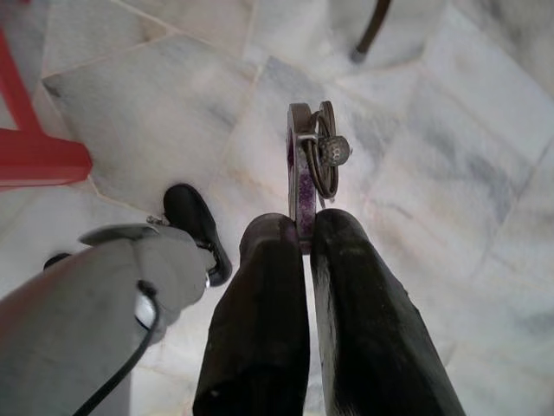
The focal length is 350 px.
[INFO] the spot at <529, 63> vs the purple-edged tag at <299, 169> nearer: purple-edged tag at <299, 169>
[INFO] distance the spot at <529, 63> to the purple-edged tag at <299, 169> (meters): 0.77
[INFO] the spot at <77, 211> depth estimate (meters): 0.60
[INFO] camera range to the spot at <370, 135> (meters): 0.64
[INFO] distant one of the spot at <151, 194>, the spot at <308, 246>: spot at <151, 194>
